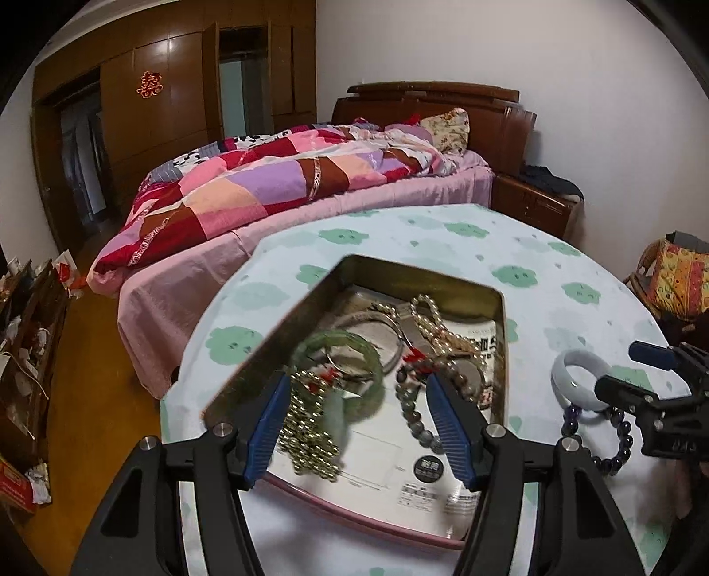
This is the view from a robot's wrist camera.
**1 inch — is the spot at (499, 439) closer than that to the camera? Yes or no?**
No.

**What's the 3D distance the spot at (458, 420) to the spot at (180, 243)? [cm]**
~79.8 centimetres

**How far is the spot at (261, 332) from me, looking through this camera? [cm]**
Approximately 22.3 centimetres.

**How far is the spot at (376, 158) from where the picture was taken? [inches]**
I'd estimate 43.1 inches.

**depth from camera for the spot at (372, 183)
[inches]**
The camera is 39.9 inches from the spot at (372, 183).

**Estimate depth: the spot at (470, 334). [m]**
0.227 metres.

